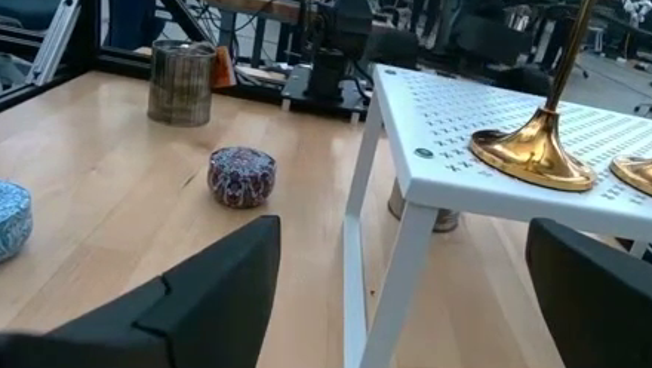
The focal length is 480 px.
Query: Which one is more in the foreground, the spot at <649, 67> or the spot at <264, 233>?
Result: The spot at <264, 233>.
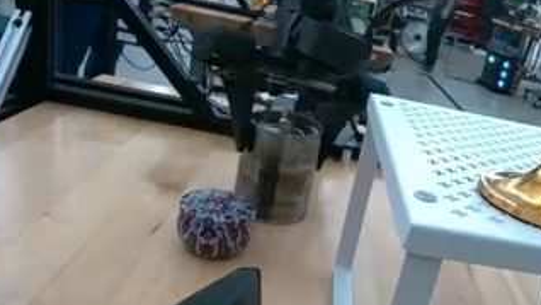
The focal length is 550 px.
Query: Which one is more in the foreground, the spot at <414, 278> or the spot at <230, 242>?
Result: The spot at <414, 278>.
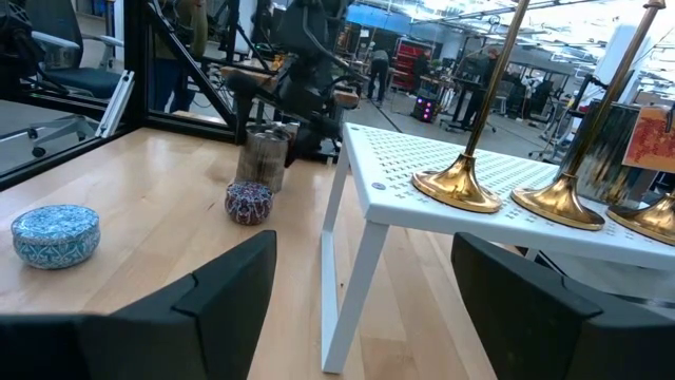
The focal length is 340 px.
Query: Which one is more in the foreground, the spot at <189, 163> or the spot at <248, 360>?
Result: The spot at <248, 360>.
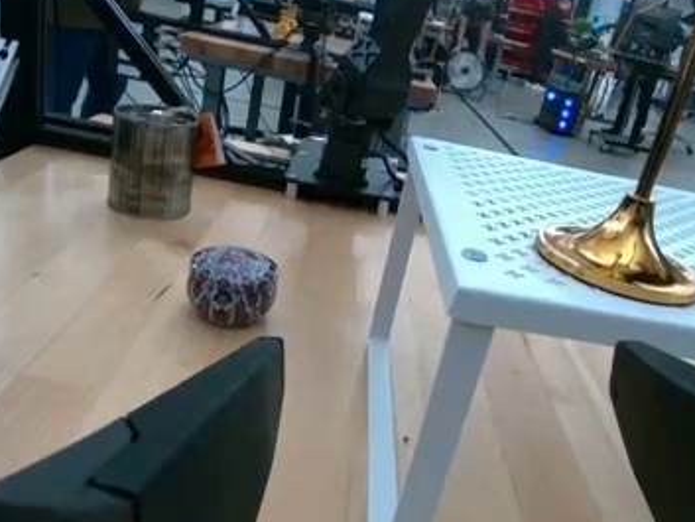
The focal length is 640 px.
Query: Which one is more in the foreground, the spot at <42, 217> or the spot at <213, 197>?
Result: The spot at <42, 217>.
